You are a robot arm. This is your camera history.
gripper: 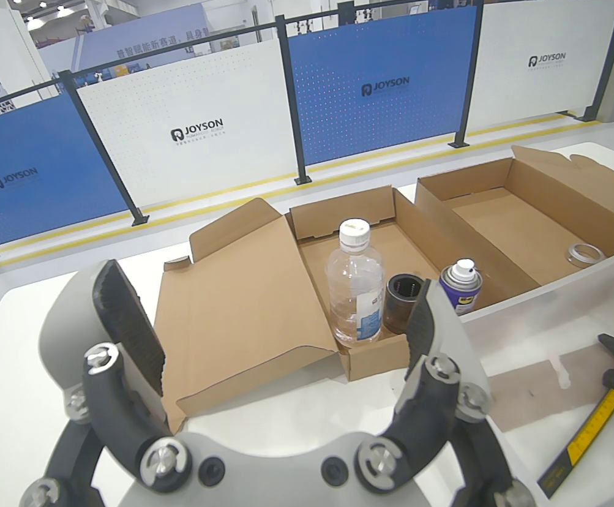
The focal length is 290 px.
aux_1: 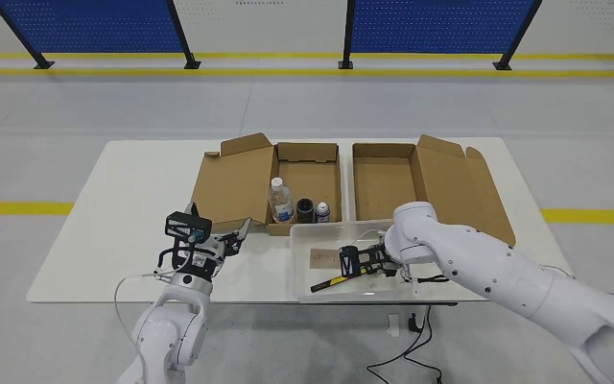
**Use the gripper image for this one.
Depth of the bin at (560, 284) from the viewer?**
0.34m.

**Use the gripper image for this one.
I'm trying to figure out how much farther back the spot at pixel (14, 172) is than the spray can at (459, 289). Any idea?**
1.58m.

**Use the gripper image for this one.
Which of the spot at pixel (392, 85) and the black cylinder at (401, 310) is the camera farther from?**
The spot at pixel (392, 85).

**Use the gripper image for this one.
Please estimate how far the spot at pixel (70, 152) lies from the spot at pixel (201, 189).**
1.01m.

